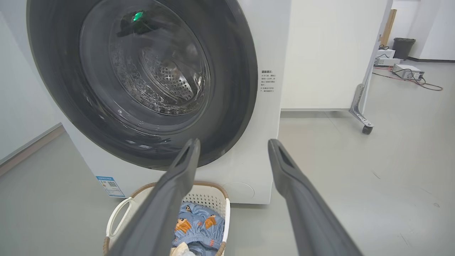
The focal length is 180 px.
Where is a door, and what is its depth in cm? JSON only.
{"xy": [234, 88], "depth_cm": 34.4}
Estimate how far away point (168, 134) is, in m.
0.435
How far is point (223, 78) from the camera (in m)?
0.342
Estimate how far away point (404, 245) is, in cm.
47.8
